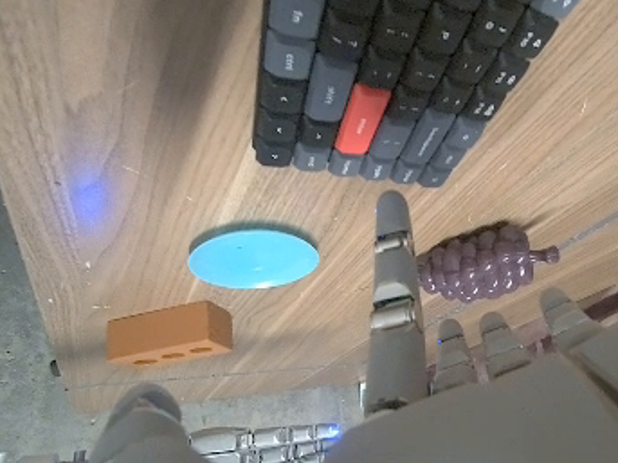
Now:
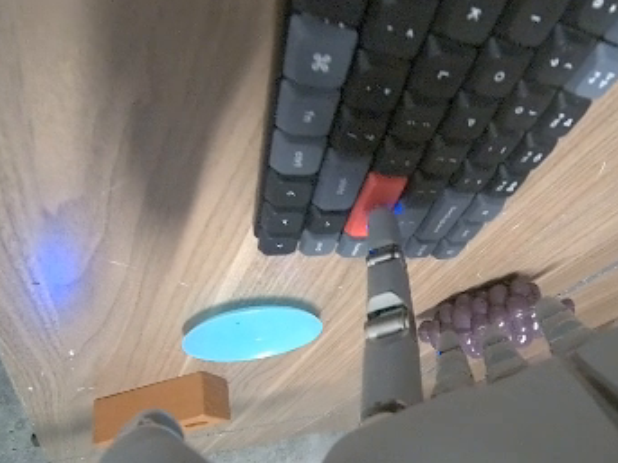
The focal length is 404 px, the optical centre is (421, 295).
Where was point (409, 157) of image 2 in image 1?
[391, 69]
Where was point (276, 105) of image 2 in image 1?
[269, 3]
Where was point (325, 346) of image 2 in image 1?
[323, 285]
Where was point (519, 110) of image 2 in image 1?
[490, 26]
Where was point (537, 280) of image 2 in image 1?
[528, 231]
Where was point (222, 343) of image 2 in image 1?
[226, 267]
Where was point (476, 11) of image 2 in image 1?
out of view
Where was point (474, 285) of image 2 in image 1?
[465, 231]
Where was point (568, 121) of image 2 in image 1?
[537, 42]
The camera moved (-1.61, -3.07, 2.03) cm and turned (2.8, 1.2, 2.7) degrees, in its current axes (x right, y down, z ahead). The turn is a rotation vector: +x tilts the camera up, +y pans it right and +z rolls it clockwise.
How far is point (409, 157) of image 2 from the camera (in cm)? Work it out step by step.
In image 1: (391, 69)
Lens distortion: small, but non-square pixels can throw off triangulation
Depth ≈ 15.6 cm
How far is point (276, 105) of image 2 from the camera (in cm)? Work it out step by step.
In image 1: (269, 3)
Lens distortion: small, but non-square pixels can throw off triangulation
Depth ≈ 12.9 cm
